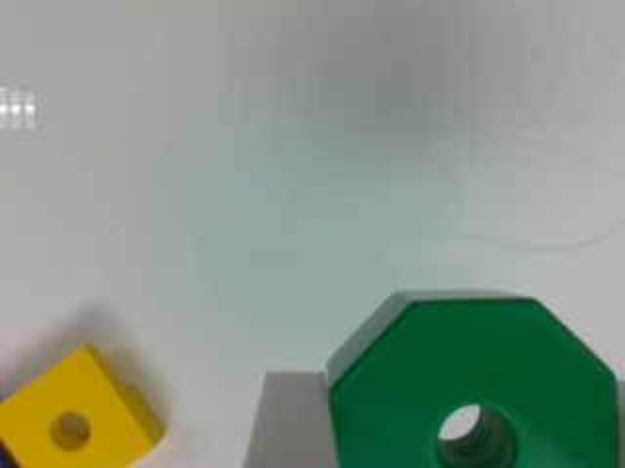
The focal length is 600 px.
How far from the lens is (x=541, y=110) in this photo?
257 millimetres

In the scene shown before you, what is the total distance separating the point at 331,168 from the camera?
25.8cm

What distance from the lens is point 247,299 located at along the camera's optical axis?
25.9 centimetres

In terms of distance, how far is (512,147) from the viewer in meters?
0.257

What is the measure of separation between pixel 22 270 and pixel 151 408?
8.1 cm

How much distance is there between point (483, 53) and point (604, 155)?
2.65 inches

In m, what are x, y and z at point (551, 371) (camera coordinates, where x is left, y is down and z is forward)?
(-0.044, 0.025, 0.111)

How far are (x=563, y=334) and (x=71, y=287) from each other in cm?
21.1

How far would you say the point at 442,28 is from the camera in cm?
25.7

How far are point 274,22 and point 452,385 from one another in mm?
193

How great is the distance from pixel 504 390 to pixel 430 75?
17.6 cm

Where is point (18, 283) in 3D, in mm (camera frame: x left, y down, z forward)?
(127, 22, 259)

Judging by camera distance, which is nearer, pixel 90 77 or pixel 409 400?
pixel 409 400

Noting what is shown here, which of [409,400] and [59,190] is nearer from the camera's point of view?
[409,400]

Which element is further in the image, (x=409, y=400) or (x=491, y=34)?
(x=491, y=34)

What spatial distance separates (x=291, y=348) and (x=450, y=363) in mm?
155

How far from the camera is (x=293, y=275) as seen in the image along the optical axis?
258 millimetres

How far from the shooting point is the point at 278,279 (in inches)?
10.17

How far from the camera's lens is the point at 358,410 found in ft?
0.360

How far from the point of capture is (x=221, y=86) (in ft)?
0.844

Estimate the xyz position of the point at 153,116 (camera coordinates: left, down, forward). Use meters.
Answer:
(0.069, -0.050, 0.258)
